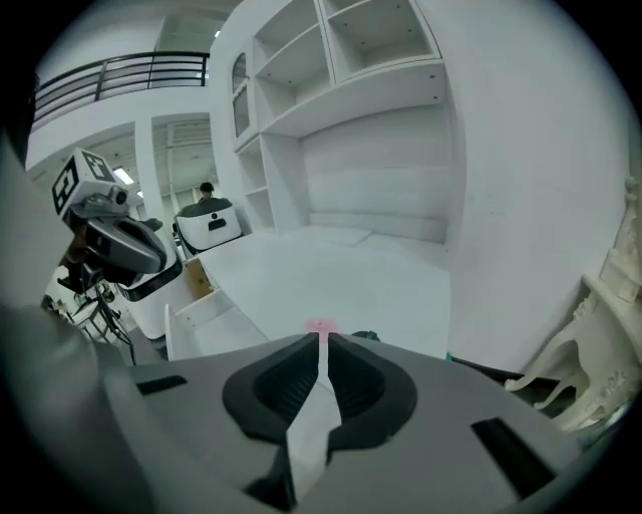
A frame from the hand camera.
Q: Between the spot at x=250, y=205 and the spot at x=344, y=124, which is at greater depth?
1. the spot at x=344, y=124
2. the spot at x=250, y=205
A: 2
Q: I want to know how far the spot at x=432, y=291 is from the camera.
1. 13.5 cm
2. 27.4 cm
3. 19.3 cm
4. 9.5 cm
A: 2
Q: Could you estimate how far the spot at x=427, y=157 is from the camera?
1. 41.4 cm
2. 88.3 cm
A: 1
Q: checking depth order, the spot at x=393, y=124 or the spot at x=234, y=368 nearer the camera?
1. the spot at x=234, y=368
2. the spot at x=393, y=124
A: 1
